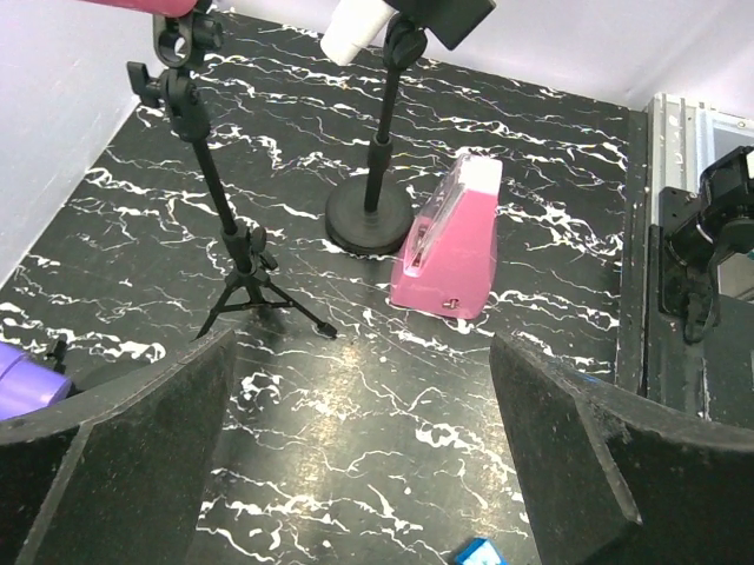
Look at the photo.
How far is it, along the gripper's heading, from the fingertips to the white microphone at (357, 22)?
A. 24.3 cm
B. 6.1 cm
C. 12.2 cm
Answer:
A. 24.3 cm
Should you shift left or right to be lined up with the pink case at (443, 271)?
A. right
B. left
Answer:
A. right
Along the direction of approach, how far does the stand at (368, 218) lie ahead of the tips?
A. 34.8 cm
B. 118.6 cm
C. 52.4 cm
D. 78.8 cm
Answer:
A. 34.8 cm
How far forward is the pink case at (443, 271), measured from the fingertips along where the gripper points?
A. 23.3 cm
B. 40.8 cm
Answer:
A. 23.3 cm
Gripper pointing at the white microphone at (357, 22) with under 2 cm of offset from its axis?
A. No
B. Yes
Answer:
B. Yes
